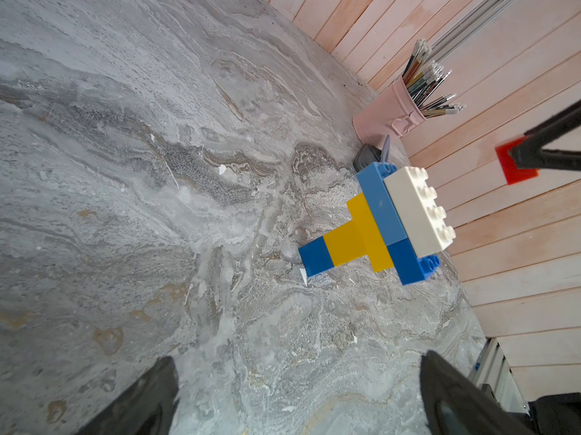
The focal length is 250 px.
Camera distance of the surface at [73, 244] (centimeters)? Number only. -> 15.1
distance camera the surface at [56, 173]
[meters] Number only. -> 0.160
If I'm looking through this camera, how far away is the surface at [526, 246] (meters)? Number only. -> 0.561
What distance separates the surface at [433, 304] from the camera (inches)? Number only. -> 17.1
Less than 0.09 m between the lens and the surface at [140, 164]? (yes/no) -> no
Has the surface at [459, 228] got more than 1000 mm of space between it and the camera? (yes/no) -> no
